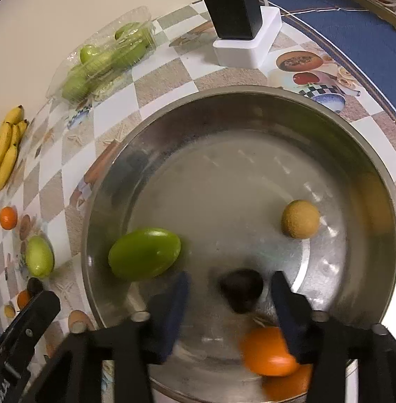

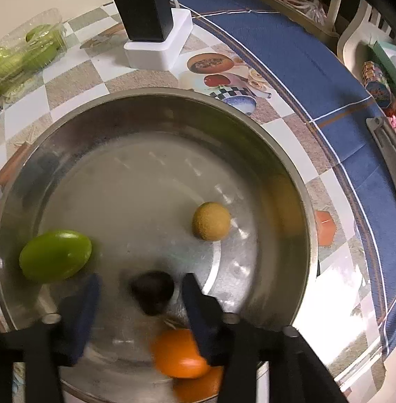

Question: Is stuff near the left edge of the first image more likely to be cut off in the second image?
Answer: yes

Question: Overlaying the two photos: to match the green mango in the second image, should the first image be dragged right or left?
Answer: left

